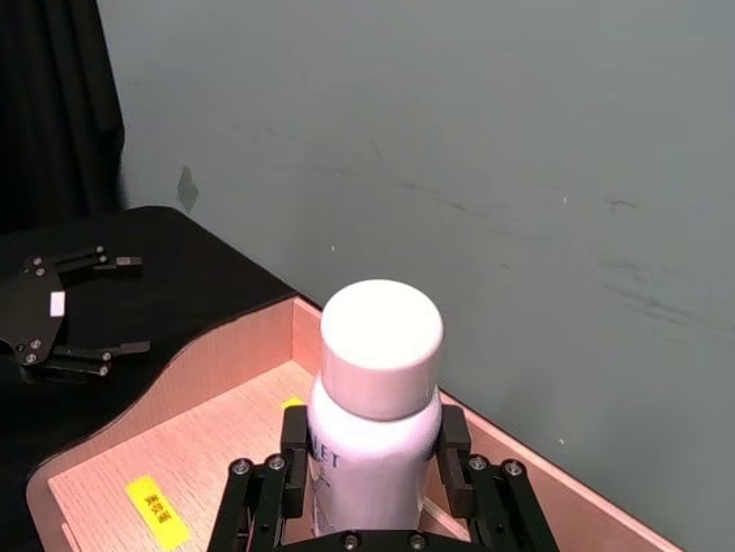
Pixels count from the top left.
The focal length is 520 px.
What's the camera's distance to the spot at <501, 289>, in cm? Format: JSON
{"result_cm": 43.2}
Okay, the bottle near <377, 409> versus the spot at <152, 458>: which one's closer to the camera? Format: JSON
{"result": "bottle near <377, 409>"}
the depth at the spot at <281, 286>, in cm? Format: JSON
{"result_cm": 64.8}
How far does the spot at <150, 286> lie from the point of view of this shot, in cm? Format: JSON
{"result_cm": 62.1}
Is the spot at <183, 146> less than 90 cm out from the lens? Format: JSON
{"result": true}
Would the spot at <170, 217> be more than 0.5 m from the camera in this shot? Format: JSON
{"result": true}
